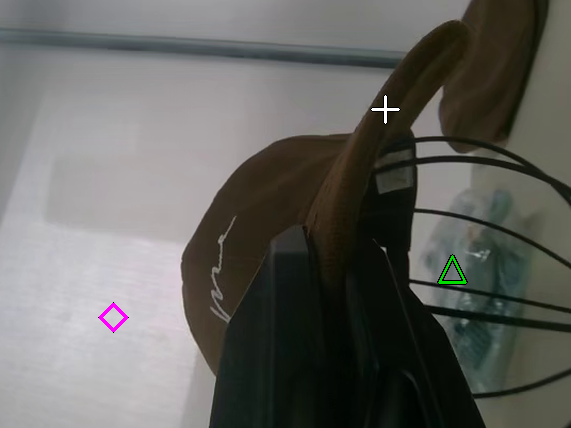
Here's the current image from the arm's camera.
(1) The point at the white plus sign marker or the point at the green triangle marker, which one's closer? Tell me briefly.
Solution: The point at the white plus sign marker, it seems.
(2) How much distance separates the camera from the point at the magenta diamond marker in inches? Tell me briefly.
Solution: Roughly 30.2 inches from the viewpoint.
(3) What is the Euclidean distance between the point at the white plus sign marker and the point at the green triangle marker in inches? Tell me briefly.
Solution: 15.7 inches or so.
